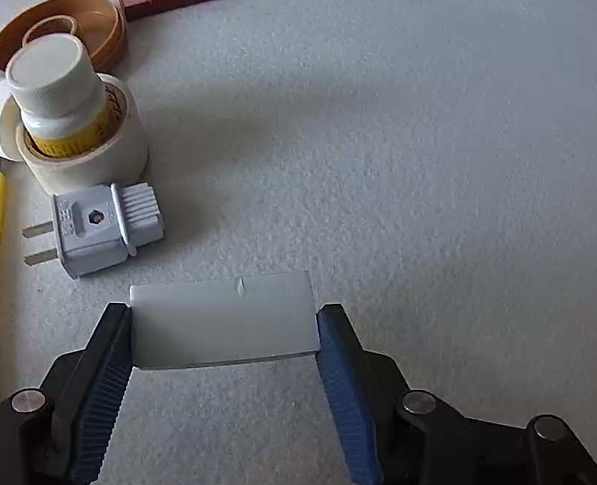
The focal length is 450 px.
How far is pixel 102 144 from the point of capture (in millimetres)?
157

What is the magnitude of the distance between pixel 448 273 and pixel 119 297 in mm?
127

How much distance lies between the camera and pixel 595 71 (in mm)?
249

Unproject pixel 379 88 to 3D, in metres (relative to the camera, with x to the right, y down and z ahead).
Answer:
(0.042, -0.076, 0.217)

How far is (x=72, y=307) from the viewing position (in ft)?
0.510

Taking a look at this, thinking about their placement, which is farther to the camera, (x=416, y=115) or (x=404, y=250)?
(x=416, y=115)

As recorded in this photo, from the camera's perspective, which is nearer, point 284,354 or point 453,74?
point 284,354

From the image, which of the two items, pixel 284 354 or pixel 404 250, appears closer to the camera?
pixel 284 354

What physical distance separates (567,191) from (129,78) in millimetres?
231

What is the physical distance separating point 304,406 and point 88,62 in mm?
141

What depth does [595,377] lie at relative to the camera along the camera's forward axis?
0.520 ft

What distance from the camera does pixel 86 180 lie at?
0.159 m

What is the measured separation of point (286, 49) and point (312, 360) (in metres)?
0.160

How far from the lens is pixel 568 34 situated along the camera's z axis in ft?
0.870

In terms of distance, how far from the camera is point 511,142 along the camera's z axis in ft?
0.688

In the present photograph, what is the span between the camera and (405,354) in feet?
0.523

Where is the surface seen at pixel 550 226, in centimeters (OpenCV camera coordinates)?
(11.9, -0.4, 18.9)

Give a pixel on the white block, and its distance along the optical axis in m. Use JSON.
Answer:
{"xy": [225, 319], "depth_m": 0.118}
